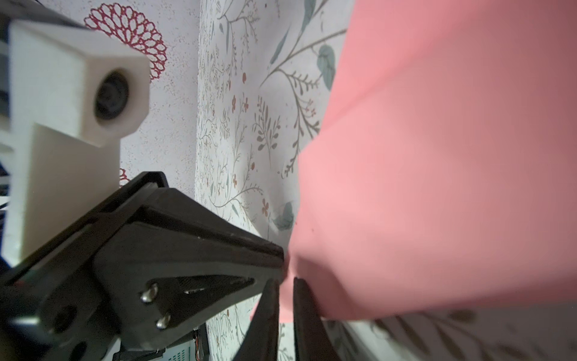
Between the spot at (x=373, y=343) and the spot at (x=151, y=229), the nearer to the camera turns out to be the spot at (x=373, y=343).
Measured from the camera, the spot at (x=163, y=127) is 59.1 cm away.
The front-to-back separation from the spot at (x=94, y=257) back to the spot at (x=253, y=244) is 3.0 cm.
The Euclidean distance from the spot at (x=151, y=229) to the spot at (x=253, y=244) measures 4.9 cm.
From the camera's viewpoint, the closer of the spot at (x=308, y=308) and the spot at (x=228, y=107) is the spot at (x=308, y=308).
